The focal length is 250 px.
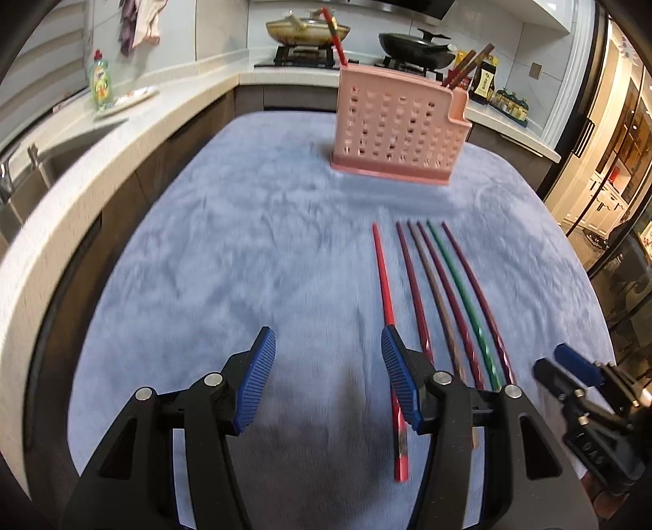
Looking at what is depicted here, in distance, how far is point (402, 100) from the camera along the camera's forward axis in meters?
0.241

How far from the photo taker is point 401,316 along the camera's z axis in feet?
0.649

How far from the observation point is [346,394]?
0.156 m

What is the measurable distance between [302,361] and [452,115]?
0.372 m

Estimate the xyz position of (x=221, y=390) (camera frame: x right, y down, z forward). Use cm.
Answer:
(-3.5, 4.2, 7.0)

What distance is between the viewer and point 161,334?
16.4 centimetres

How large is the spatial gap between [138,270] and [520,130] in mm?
1208

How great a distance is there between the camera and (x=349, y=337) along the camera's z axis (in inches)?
7.21

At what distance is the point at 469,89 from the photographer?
2.780 ft

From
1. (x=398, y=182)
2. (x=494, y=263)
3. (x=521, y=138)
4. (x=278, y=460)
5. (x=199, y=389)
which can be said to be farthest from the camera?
(x=521, y=138)

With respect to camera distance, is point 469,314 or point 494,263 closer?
point 469,314

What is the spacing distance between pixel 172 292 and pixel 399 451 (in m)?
0.217

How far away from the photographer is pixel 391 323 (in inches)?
7.45

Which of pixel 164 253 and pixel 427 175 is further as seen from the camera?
pixel 427 175

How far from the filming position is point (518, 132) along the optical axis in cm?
63.3

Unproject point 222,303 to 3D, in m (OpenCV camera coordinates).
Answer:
(-0.085, 0.032, 0.189)

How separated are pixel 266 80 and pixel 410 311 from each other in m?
0.732

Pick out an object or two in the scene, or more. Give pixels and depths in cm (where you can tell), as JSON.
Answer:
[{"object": "green soap bottle", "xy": [99, 79]}, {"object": "black pan", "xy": [416, 45]}, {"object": "blue cloth", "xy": [204, 265], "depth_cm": 21.0}, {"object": "wok", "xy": [307, 30]}, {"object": "pink perforated holder", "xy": [398, 126], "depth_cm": 26.8}]
